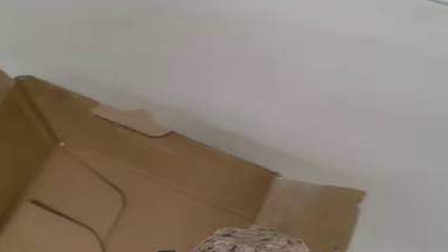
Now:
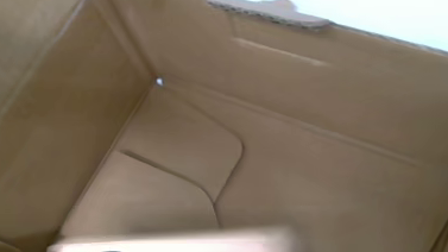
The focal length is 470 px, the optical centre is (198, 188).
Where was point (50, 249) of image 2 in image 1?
out of view
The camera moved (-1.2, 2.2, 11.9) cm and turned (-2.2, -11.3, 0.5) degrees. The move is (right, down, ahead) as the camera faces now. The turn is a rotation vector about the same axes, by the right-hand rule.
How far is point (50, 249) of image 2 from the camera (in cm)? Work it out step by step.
Match in image 1: out of view, so can't triangulate
Depth by eye ≈ 32.5 cm
